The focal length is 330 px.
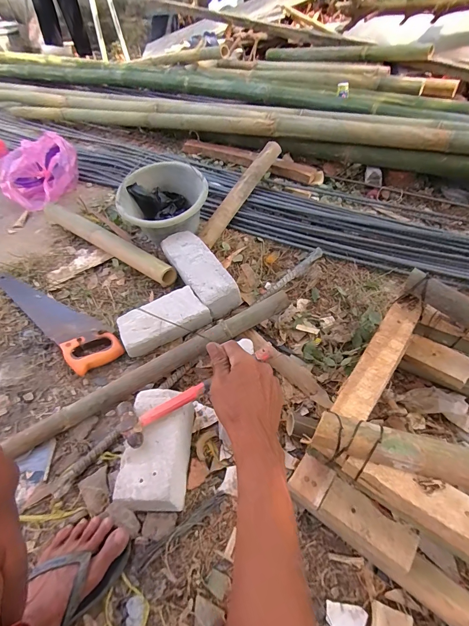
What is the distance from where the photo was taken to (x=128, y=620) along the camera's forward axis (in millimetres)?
514

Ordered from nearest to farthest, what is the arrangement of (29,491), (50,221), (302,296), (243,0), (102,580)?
(102,580) → (29,491) → (302,296) → (50,221) → (243,0)

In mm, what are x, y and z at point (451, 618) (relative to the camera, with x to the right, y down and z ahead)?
(303, 427, 456)

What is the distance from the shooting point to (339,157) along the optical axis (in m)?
1.165

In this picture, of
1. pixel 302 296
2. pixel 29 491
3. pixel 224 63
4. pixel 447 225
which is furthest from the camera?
pixel 224 63

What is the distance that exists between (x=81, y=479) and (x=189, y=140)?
135.5cm

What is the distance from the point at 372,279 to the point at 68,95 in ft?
5.859

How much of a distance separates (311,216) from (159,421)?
2.646 feet

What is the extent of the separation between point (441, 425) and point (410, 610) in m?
0.313

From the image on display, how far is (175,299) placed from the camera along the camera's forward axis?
0.818 m

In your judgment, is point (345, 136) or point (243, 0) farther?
point (243, 0)

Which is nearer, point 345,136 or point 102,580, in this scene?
point 102,580

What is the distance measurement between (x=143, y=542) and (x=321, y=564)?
0.304m

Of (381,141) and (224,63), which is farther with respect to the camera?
(224,63)

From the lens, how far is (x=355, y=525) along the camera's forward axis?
1.622 feet

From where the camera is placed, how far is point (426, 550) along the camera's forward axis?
53.5cm

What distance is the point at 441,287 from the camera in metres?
0.601

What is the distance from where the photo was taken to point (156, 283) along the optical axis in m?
0.937

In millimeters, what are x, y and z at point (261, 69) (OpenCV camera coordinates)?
(129, -1178, 1583)

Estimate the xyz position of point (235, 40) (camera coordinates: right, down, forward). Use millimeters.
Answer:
(7, -1493, 1788)

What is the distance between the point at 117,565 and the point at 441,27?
2.072m

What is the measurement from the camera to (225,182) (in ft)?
4.098

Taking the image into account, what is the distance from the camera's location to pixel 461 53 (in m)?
1.361
